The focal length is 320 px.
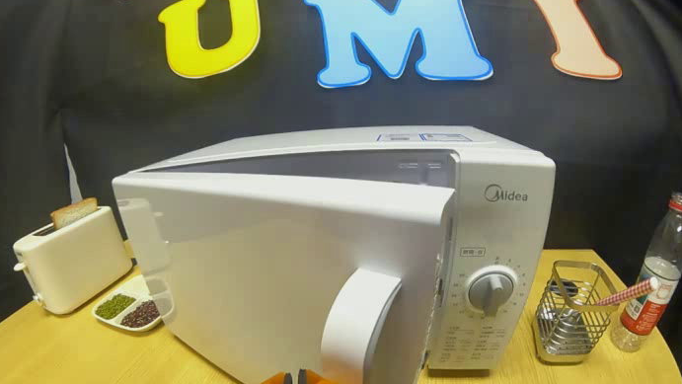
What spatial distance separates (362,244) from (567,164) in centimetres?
54.7

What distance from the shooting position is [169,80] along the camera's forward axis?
2.260 feet

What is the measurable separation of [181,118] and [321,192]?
71.9cm

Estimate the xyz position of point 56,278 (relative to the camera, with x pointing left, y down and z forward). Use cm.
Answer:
(48.7, 14.6, 37.6)

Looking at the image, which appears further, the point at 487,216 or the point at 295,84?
the point at 295,84

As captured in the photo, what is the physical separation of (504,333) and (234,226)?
0.235m

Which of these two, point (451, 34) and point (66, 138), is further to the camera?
point (66, 138)

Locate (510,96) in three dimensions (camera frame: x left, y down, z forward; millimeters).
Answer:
(-314, -216, 516)

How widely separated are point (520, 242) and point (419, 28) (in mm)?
540

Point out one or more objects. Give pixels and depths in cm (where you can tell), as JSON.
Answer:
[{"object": "dial", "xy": [491, 289], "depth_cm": 20.6}, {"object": "microwave door", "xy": [272, 274], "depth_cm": 16.0}, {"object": "toaster", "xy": [73, 260], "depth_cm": 42.0}, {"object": "wire caddy", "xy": [571, 308]}, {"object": "bottle", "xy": [655, 283]}]

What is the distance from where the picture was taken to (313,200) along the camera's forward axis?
0.441 feet

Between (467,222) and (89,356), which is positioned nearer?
(467,222)

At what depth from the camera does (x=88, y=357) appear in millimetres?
276

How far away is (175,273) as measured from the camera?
23.9 centimetres

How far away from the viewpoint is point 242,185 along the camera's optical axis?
6.41 inches

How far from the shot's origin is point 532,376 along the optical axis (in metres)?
0.236

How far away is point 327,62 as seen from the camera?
620mm

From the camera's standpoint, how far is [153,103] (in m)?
0.707
